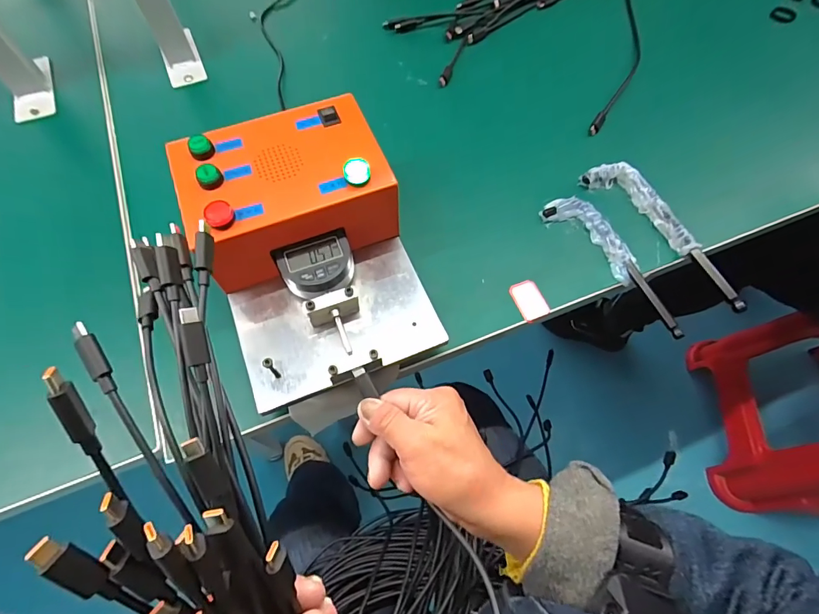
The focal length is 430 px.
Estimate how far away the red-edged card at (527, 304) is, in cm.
37.2
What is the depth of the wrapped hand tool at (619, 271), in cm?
38.6
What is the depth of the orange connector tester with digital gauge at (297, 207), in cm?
33.7
